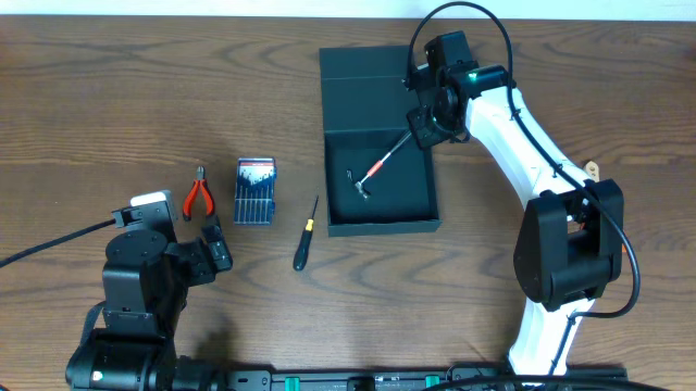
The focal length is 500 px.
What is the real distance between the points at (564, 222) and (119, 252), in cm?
43.5
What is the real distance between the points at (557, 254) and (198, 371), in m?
0.496
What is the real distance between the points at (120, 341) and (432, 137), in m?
0.539
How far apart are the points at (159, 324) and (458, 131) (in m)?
0.536
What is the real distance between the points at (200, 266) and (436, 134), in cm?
42.0
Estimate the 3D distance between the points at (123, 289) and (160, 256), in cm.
4.4
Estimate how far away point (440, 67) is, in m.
0.713
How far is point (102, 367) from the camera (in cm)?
45.5
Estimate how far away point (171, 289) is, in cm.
52.1
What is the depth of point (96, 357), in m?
0.459
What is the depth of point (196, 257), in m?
0.609
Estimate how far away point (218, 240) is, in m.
0.631
